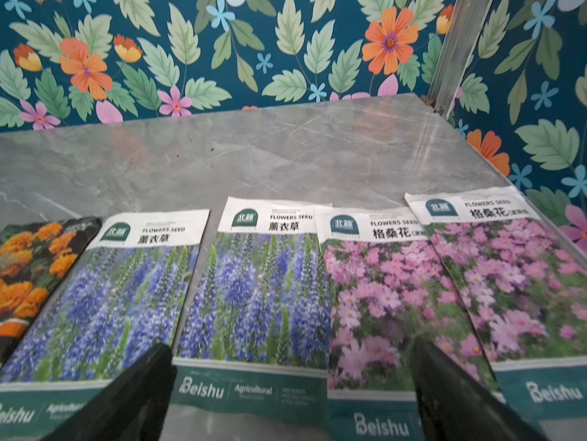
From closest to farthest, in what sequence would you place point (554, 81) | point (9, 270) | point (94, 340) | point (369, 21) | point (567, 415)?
point (567, 415) < point (94, 340) < point (9, 270) < point (554, 81) < point (369, 21)

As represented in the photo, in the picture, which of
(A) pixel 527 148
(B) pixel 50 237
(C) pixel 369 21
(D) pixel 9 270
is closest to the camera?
(D) pixel 9 270

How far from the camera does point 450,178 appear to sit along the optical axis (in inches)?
11.16

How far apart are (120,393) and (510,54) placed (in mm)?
488

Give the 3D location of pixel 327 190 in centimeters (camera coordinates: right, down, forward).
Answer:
(3.8, -3.1, 27.6)

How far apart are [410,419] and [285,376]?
7.3 centimetres

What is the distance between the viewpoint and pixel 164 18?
0.343 m

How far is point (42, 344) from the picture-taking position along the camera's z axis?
0.564 feet

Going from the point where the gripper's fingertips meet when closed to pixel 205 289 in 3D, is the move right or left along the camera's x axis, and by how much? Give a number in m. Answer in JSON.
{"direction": "left", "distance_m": 0.072}

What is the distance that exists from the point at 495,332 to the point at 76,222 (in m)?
0.381

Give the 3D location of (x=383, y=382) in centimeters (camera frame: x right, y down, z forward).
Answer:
(5.5, 9.2, 15.5)

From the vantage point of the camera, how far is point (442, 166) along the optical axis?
11.74 inches

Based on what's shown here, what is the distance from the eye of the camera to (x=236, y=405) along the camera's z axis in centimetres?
14.8

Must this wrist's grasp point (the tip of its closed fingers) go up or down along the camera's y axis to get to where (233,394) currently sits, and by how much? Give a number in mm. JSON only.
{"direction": "down", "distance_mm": 50}

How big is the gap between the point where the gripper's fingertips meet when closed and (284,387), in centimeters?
7.5

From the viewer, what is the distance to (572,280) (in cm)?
19.2

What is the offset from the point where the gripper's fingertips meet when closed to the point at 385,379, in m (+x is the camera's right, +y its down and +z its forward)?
(0.056, 0.041, 0.061)

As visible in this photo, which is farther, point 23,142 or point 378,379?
point 23,142

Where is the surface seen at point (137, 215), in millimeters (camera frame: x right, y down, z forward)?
(-171, -6, 260)

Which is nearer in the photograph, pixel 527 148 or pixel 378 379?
pixel 378 379

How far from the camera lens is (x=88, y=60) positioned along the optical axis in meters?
0.366

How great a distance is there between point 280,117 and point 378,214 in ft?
0.788

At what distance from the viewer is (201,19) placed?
1.133ft

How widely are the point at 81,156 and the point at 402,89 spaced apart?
0.517 meters

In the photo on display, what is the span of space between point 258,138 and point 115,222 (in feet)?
0.682

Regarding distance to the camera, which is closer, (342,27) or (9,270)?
(9,270)

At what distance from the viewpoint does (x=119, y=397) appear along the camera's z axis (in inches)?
2.54
